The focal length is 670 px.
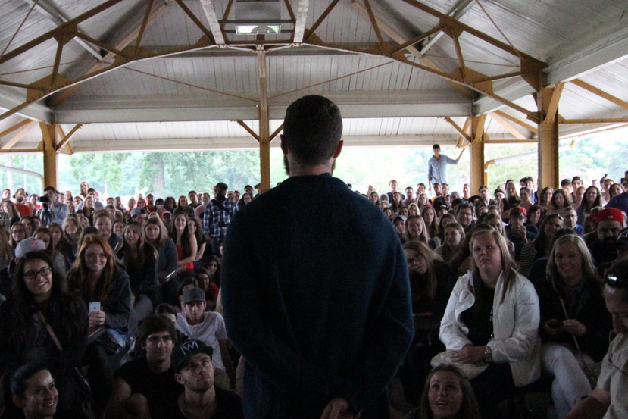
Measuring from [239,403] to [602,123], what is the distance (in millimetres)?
13650

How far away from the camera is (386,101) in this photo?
49.7ft

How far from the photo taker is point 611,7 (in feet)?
28.2

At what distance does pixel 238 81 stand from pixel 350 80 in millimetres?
2517

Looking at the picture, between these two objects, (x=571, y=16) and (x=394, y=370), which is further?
(x=571, y=16)

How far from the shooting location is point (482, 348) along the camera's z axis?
11.6ft

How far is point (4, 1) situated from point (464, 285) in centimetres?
833

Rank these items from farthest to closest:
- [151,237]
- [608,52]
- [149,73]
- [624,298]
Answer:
[149,73], [608,52], [151,237], [624,298]

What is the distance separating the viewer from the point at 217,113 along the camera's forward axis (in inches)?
588

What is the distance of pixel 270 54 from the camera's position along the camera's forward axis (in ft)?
47.1

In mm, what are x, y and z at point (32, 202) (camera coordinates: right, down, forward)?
(-6036, -145, 14148)

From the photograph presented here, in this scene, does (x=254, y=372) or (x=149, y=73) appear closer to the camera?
(x=254, y=372)

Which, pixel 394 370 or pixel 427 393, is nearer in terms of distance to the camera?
pixel 394 370

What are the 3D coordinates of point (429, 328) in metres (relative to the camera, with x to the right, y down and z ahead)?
(0.75, 0.78, 4.37)

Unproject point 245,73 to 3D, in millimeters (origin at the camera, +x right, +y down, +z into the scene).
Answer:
(-1527, -3035, 14850)

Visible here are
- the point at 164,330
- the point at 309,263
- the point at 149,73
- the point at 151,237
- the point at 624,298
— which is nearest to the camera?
the point at 309,263

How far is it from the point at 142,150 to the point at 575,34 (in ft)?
41.0

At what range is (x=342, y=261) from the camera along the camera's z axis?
1582 mm

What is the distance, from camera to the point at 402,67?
586 inches

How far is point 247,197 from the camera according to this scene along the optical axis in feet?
39.3

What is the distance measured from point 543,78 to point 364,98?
4671mm

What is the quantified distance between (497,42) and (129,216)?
20.5ft

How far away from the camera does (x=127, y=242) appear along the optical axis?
551 centimetres
